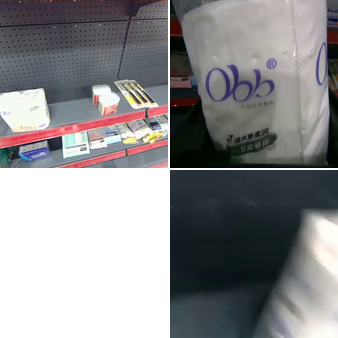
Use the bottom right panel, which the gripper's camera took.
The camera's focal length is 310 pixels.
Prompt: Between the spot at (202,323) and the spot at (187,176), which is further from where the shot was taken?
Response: the spot at (187,176)

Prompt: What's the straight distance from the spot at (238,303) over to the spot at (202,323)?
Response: 0.049 m

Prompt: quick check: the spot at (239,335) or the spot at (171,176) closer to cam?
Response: the spot at (239,335)

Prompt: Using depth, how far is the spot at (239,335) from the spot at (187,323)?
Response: 0.054 m

